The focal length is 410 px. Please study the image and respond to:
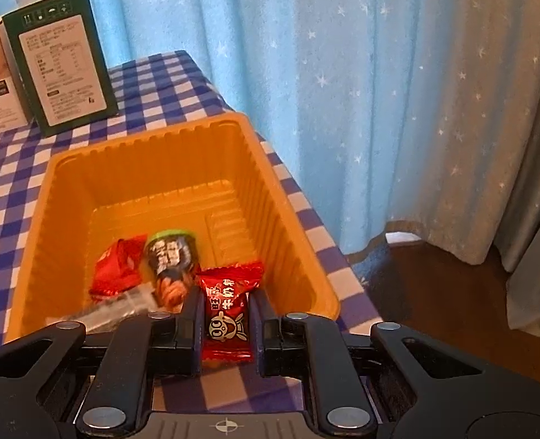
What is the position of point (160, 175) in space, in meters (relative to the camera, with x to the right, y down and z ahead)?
(-0.117, -0.046, 0.433)

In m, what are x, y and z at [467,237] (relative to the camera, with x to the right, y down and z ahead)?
(0.641, 0.064, 1.247)

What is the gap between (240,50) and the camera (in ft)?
2.917

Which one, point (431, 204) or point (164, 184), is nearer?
point (164, 184)

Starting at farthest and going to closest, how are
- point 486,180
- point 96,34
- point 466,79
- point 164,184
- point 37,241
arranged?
point 486,180 → point 466,79 → point 96,34 → point 164,184 → point 37,241

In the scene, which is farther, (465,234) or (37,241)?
(465,234)

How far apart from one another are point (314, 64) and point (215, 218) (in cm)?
61.3

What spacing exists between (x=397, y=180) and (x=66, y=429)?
4.011ft

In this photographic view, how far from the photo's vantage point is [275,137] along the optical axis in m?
1.022

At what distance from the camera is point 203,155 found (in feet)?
1.429

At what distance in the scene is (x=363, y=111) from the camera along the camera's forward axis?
948mm

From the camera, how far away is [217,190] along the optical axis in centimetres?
44.2

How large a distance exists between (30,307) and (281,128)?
825 millimetres

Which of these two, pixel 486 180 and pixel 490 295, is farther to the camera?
pixel 490 295

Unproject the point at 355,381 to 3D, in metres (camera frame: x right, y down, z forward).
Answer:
(0.016, 0.029, 0.070)

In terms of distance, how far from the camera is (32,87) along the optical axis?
512 mm

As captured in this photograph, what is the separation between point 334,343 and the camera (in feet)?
0.280

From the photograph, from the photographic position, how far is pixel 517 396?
0.196 ft

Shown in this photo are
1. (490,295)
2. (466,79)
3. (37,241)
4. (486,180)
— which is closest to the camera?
(37,241)

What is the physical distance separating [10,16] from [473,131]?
1111mm

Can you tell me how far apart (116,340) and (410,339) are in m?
0.063

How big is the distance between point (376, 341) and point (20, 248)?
0.418 meters

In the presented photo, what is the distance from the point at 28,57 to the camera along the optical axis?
1.584ft
